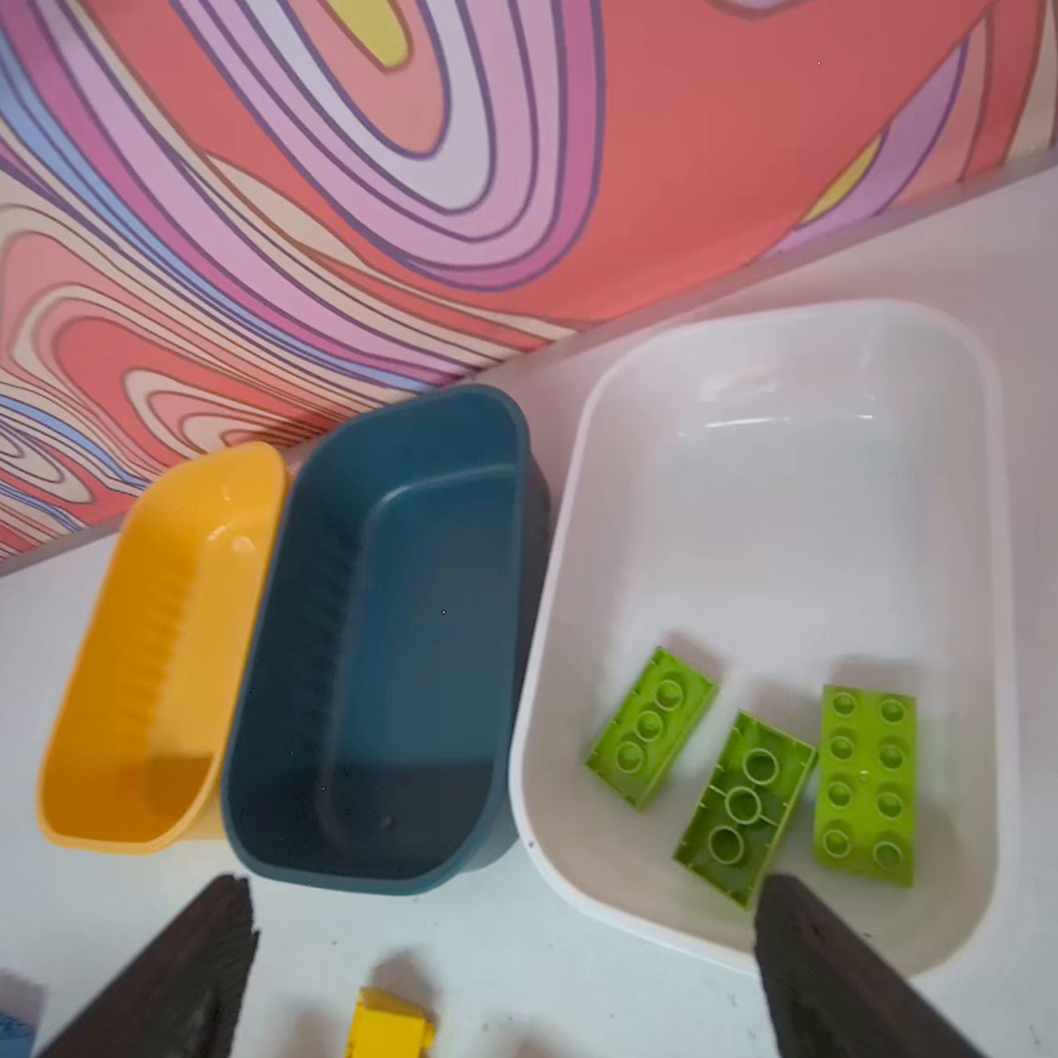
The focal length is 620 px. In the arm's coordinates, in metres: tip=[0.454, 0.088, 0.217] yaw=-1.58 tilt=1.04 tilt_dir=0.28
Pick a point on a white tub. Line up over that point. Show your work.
White tub: pixel (777, 367)
Going straight down, the gripper lands at: (685, 915)
Error right in the image ≈ 0.075 m
Error up in the image ≈ 0.217 m
Image right, in the arm's axes = (cos(yaw), sin(yaw)) = (cos(-1.58), sin(-1.58)) = (-0.009, -1.000)
Image up, in the arm's axes = (-sin(yaw), cos(yaw)) = (1.000, -0.009)
Move = error right * image right + error up * image up = 0.075 * (-0.009, -1.000) + 0.217 * (1.000, -0.009) = (0.216, -0.077) m
Target = tip + move = (0.454, 0.088) + (0.216, -0.077) = (0.670, 0.011) m
Distance to move = sqrt(0.216^2 + (-0.077)^2) = 0.229 m
Lined up already (within 0.02 m)? 0.229 >= 0.02, so no
